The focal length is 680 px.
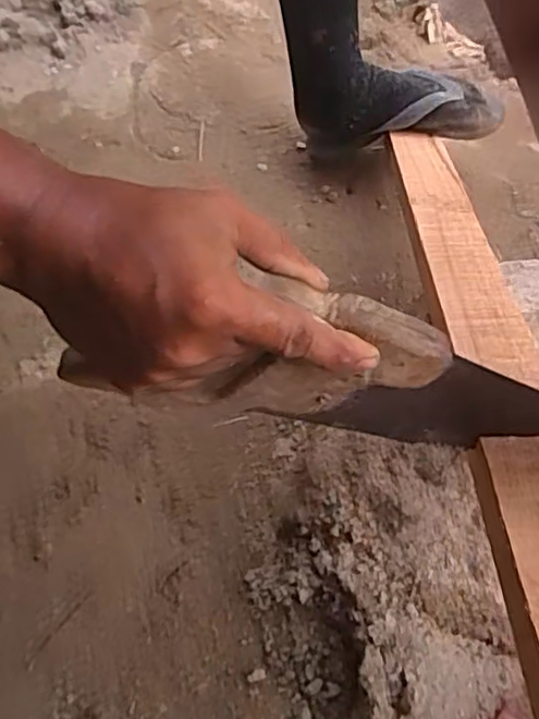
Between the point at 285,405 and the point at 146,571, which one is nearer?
the point at 285,405

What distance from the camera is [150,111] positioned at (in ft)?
2.982

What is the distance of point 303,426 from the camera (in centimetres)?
66.4

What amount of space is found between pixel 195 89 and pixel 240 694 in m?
0.749

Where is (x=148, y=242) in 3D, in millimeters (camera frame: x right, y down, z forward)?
(-46, -47, 275)

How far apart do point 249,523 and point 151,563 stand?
81 millimetres

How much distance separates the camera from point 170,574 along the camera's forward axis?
0.573 meters

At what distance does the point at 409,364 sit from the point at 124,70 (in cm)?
77.5

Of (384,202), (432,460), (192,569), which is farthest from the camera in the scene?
(384,202)

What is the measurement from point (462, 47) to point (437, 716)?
1094mm

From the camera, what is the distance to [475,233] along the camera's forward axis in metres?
0.582

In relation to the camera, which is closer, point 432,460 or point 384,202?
point 432,460

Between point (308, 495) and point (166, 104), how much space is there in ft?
2.035

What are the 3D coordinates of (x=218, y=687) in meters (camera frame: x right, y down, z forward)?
(-0.033, 0.237, 0.534)

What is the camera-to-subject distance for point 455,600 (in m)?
0.495

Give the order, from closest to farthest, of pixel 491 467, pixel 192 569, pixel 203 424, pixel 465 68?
1. pixel 491 467
2. pixel 192 569
3. pixel 203 424
4. pixel 465 68

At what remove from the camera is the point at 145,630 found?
21.99 inches

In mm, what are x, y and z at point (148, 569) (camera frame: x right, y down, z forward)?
(-91, 162, 576)

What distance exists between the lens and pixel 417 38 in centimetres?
118.5

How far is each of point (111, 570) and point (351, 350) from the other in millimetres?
355

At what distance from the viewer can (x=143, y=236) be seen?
0.905 ft

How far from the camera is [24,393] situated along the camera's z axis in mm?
656

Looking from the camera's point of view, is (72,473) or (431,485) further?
(72,473)
